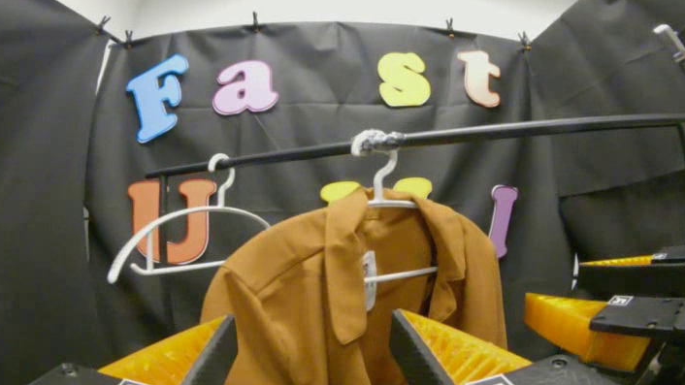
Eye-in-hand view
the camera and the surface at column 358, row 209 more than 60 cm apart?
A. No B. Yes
A
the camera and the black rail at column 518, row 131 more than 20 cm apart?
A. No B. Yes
B
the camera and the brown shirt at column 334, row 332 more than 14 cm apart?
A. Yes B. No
A
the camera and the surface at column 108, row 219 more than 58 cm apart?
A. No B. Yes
B
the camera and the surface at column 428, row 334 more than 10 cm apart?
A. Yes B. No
A
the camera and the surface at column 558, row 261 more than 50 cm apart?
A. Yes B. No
A
